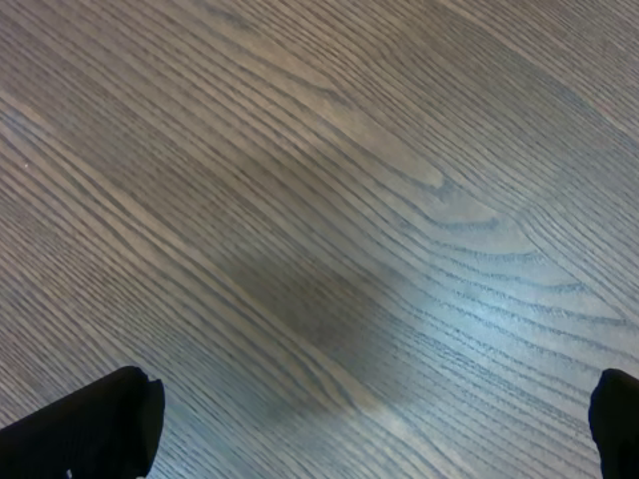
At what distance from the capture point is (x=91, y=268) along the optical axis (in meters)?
0.255

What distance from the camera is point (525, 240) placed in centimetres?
24.1

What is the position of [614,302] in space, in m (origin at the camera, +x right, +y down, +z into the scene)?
(0.171, 0.037, 0.235)

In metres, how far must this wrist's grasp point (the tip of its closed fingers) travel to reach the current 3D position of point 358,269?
0.153

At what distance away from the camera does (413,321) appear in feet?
0.792

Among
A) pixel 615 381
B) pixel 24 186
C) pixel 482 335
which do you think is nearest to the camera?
pixel 615 381

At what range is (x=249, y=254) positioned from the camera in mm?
251

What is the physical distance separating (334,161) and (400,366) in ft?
0.403

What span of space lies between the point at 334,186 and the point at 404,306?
0.079 metres

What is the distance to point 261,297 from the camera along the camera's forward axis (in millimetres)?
248

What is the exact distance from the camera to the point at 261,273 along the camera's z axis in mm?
249

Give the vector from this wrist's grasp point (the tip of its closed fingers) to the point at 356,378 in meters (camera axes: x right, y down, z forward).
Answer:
(0.012, 0.044, 0.146)

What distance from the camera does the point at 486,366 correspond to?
0.776ft

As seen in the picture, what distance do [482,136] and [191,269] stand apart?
186mm

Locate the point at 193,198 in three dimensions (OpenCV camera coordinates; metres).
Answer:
(-0.071, -0.023, 0.256)

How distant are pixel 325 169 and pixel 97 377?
171 millimetres

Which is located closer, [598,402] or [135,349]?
[598,402]

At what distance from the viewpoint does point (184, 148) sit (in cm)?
25.9

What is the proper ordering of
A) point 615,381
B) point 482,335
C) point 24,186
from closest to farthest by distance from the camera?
point 615,381 < point 482,335 < point 24,186

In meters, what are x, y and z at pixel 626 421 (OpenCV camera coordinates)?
(0.055, 0.033, 0.072)

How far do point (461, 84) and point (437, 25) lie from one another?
3.9cm

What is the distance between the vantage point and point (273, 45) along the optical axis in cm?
26.1

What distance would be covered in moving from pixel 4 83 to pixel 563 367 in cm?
36.4

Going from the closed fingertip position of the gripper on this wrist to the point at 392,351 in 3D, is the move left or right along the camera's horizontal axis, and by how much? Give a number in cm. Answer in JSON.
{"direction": "right", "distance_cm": 3.3}

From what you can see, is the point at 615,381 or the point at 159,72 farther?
the point at 159,72

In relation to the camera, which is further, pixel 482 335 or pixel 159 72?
pixel 159 72

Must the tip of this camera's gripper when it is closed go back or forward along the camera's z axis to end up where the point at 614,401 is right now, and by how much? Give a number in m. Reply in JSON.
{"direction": "back", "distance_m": 0.018}
